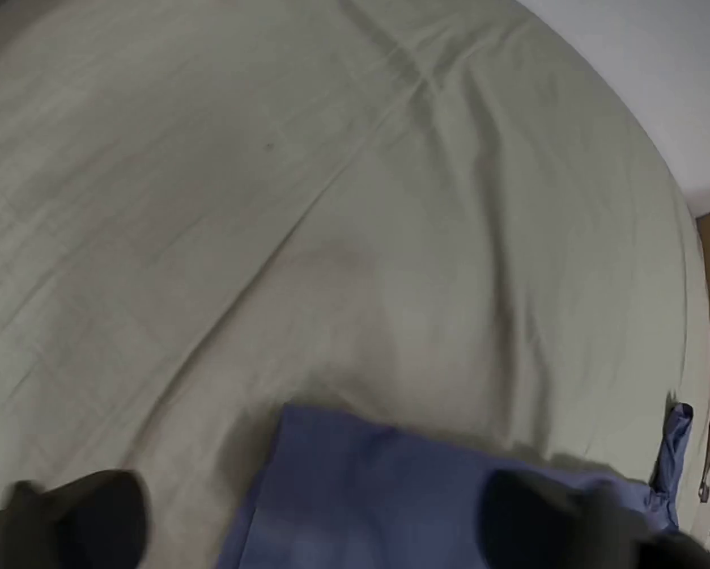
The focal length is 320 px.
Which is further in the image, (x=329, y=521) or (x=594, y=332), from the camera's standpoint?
(x=594, y=332)

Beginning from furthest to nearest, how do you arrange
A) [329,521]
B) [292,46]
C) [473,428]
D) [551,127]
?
[551,127]
[292,46]
[473,428]
[329,521]

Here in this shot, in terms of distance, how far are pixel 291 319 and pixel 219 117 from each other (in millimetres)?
120

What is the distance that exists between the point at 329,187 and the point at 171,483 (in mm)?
158

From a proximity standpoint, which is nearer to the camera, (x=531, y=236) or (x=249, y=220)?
(x=249, y=220)

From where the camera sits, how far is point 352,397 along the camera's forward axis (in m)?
0.137

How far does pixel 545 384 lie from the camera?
179mm

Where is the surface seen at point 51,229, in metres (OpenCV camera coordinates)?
(-0.146, -0.034, 0.109)

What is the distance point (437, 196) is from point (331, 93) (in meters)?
0.091

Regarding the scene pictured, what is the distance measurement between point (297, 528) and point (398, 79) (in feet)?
0.918

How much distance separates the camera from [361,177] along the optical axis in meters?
0.170

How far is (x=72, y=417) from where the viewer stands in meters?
0.093

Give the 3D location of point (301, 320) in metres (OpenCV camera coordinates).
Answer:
(-0.023, 0.015, 0.139)

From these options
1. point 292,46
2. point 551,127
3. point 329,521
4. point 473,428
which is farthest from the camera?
point 551,127

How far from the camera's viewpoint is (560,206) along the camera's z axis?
0.234m

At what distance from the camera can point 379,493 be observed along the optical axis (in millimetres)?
126

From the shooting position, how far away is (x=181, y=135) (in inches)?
5.68

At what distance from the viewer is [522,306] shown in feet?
0.611

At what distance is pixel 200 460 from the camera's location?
0.108 metres

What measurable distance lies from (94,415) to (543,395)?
0.246 meters

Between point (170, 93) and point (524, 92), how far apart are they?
12.76 inches

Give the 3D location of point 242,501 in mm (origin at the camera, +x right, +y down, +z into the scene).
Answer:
(-45, 91, 108)

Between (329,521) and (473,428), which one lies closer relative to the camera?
(329,521)
